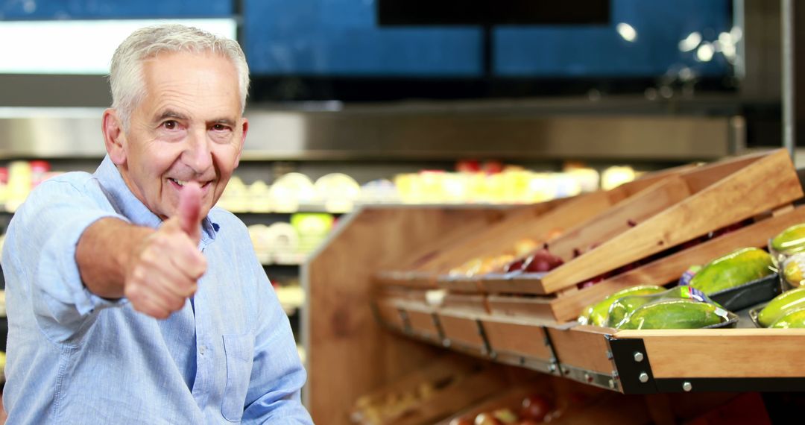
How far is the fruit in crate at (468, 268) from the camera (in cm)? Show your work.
Endpoints: (450, 275), (483, 261)
True span ≈ 11.7 cm
Span in pixels = √((483 − 450)² + (275 − 261)²) = 36 px
Focal length ≈ 1060 px
Depth = focal length × true span ÷ span in pixels = 1060 × 11.7 ÷ 36 = 344.5 cm
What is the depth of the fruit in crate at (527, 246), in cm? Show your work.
Endpoints: (515, 253), (541, 242)
True span ≈ 9.1 cm
Span in pixels = √((541 − 515)² + (253 − 242)²) = 28 px
Depth = focal length × true span ÷ span in pixels = 1060 × 9.1 ÷ 28 = 344.5 cm
